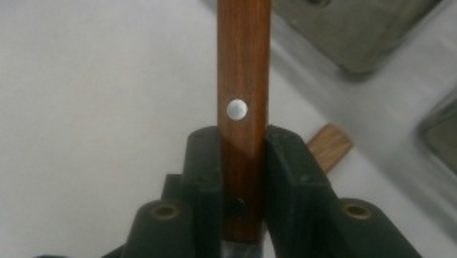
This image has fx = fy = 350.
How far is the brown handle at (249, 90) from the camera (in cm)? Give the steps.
True span ≈ 1.2 cm
Edge pixels: (219, 90), (267, 90)
Span in the image = 267 - 219 = 48 px
Distance = focal length * true span / span in the image = 350 * 1.2 / 48 = 8.8 cm
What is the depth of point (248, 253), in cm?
8.6
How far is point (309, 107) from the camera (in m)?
0.176
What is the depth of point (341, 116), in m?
0.174
